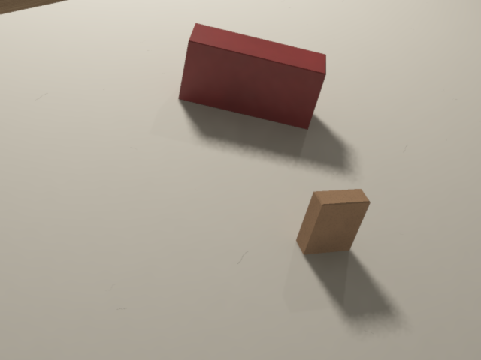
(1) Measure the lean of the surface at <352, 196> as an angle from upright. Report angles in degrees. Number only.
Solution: 90
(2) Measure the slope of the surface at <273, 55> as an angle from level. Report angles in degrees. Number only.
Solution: 0
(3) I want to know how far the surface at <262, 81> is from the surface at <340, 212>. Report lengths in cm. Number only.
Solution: 18
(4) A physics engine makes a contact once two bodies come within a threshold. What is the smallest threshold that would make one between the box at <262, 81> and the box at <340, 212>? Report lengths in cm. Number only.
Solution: 15
